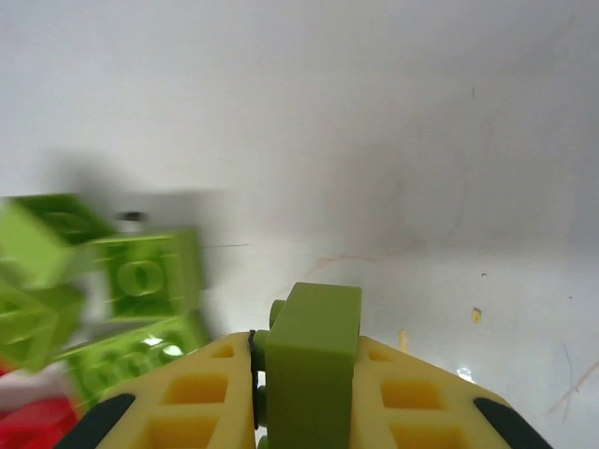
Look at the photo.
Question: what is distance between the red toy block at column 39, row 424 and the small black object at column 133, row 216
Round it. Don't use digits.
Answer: ten centimetres

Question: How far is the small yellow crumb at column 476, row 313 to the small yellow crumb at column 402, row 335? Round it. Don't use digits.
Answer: three centimetres

